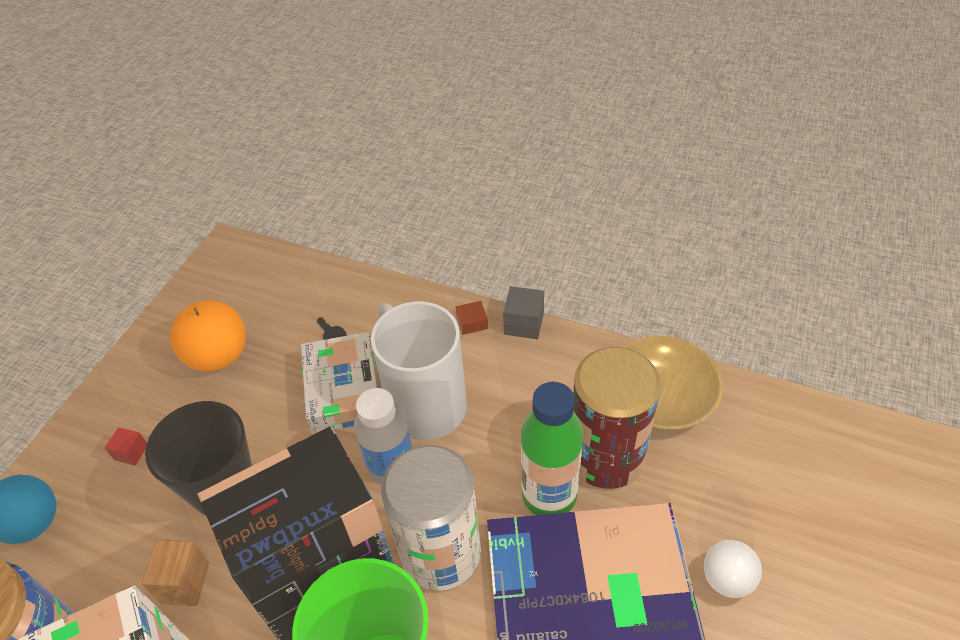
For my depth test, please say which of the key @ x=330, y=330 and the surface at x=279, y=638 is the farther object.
The key @ x=330, y=330
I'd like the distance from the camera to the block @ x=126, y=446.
0.718 m
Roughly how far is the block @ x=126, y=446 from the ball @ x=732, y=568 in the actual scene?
0.521 m
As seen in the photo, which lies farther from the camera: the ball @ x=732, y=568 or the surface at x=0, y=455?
The surface at x=0, y=455
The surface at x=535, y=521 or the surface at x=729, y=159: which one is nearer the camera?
The surface at x=535, y=521
